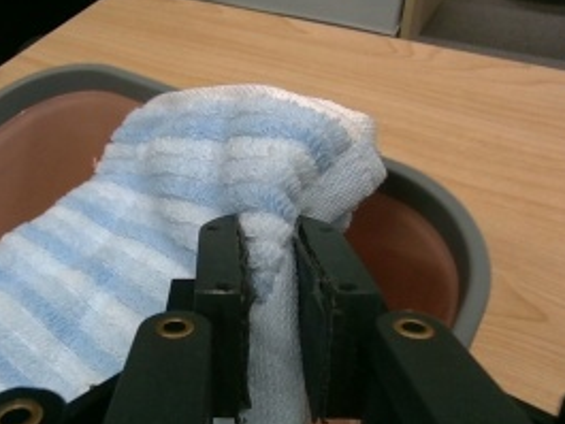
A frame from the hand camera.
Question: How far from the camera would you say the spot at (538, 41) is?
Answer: 54.2 in.

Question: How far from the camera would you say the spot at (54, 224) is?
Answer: 6.0 in.

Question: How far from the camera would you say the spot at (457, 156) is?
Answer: 10.7 in.

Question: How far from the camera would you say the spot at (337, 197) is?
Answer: 5.2 in.

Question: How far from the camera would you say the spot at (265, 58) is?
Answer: 13.7 in.

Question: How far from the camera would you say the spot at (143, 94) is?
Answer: 7.1 in.

